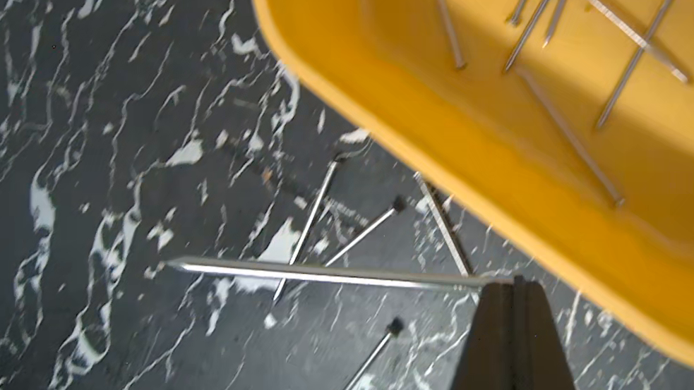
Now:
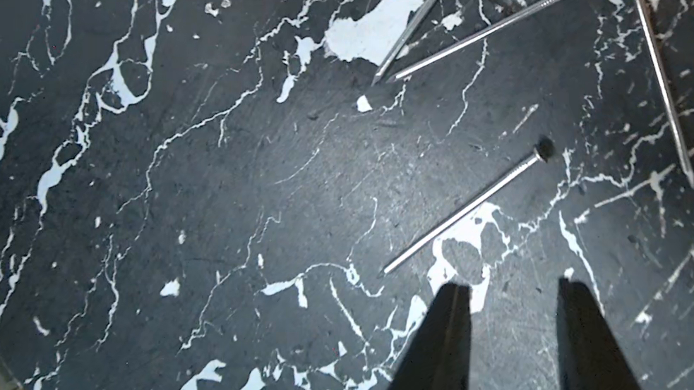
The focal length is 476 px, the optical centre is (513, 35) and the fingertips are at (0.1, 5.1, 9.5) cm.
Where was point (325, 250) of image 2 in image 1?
out of view
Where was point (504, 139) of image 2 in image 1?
[370, 324]
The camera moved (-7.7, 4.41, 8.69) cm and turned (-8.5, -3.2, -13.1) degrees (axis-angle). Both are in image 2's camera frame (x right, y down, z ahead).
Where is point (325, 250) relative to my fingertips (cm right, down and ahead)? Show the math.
In image 1: out of view, so can't triangulate
Depth by eye ≈ 17.6 cm
Right of the camera ≈ -6.9 cm
Down from the camera ≈ 7.4 cm
Offset = (right, down, depth) - fingertips = (-6.9, 7.4, 17.6) - (0.1, 5.1, 9.5) = (-7.0, 2.3, 8.1) cm
Would the fingertips close on that exact spot? no
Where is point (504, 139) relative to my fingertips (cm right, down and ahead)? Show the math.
In image 1: (370, 324)
Lens distortion: small
Corrected for the turn = (370, 324) rotated by (8.5, 3.2, 13.1) degrees = (358, 199)
Disparity in x = 358 - 504 = -146 px
Pixels from centre = 358 - 513 = -155 px
Depth = (focal length × move right - pixels from centre × move ahead) / disparity = (476 × (-7.7) - (-155) × 8.69) / (-146) = (-3665.2 - (-1346.95)) / (-146) = -2318.25 / (-146) = 15.9 cm
Right of the camera ≈ -0.3 cm
Down from the camera ≈ 3.2 cm
Offset = (right, down, depth) - fingertips = (-0.3, 3.2, 15.9) - (0.1, 5.1, 9.5) = (-0.4, -1.9, 6.4) cm
Would the fingertips close on that exact spot? no
